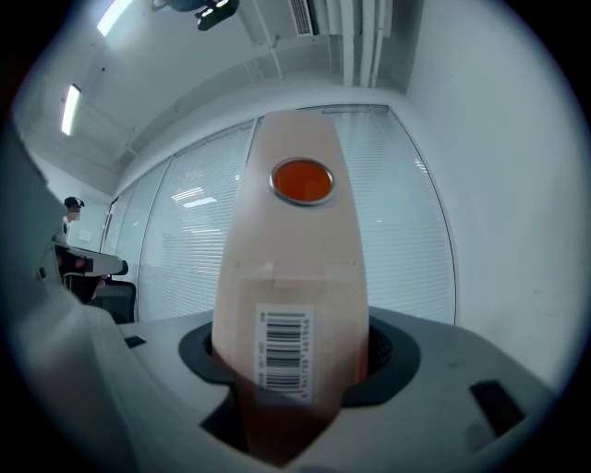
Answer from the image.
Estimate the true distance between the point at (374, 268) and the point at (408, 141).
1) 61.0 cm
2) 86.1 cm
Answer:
2)
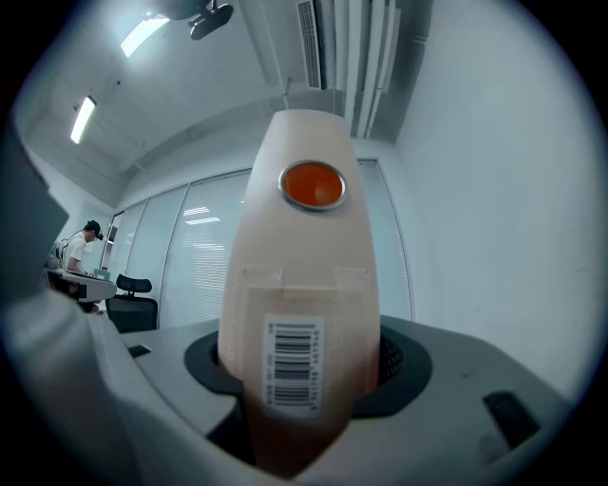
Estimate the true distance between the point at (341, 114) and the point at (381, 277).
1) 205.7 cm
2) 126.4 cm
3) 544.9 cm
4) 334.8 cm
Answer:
1)
